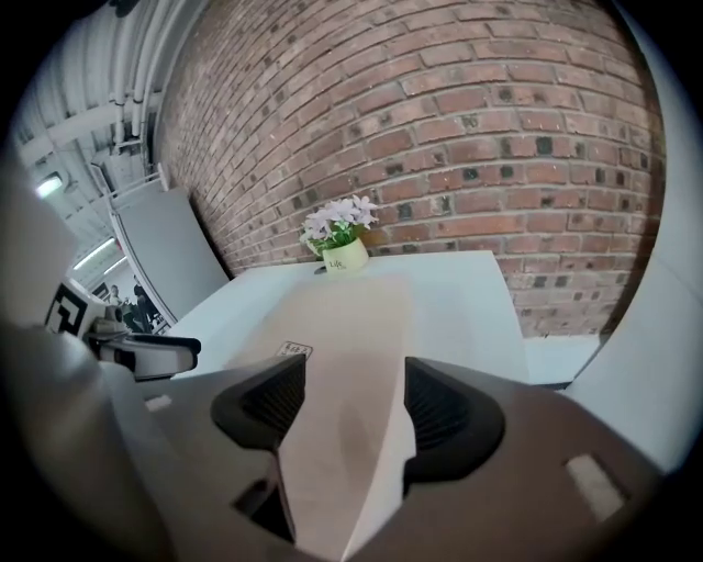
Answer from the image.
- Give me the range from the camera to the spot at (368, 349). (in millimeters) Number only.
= 226
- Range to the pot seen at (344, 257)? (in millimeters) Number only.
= 426
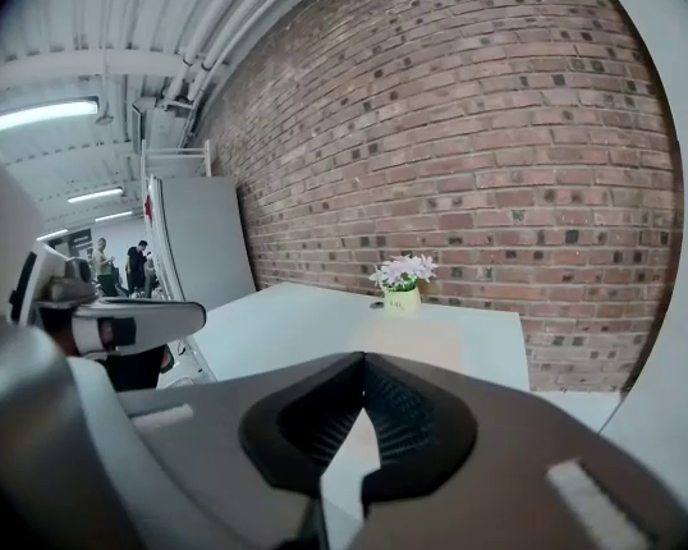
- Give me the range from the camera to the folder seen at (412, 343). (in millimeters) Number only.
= 471
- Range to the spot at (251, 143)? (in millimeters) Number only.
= 1054
